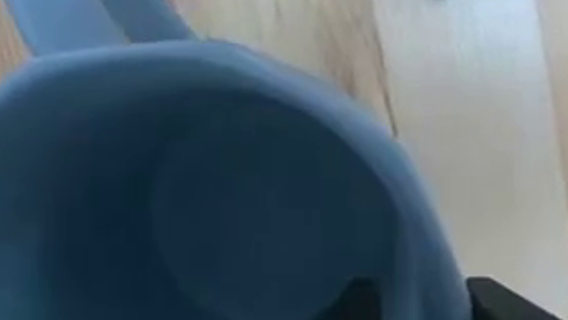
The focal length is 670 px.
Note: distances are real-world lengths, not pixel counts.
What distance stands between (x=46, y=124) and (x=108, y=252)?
4.1 cm

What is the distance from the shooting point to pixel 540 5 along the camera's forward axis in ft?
0.591

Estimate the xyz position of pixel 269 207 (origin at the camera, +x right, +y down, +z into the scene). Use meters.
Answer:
(-0.003, 0.011, 0.153)

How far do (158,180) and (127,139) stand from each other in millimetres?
20

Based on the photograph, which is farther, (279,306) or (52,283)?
(279,306)

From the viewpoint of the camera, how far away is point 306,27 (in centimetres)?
19.0

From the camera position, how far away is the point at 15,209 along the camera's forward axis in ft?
0.372

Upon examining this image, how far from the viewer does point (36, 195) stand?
0.385ft

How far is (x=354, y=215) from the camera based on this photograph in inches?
5.85

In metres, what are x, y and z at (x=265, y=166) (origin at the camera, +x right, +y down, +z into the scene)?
(-0.004, 0.002, 0.152)

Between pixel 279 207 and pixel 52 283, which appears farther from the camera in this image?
pixel 279 207

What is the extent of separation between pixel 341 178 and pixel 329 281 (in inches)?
0.93

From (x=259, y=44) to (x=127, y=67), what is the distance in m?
0.098

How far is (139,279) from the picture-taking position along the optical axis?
14.8 centimetres

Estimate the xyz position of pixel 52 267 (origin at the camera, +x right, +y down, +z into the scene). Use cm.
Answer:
(-4.1, 1.9, 12.5)

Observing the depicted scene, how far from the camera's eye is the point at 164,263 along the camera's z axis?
0.156 m

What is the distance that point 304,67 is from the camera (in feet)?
0.626

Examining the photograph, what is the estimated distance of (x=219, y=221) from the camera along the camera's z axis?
0.155m

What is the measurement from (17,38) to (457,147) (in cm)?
13.0

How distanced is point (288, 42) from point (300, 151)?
0.051 meters
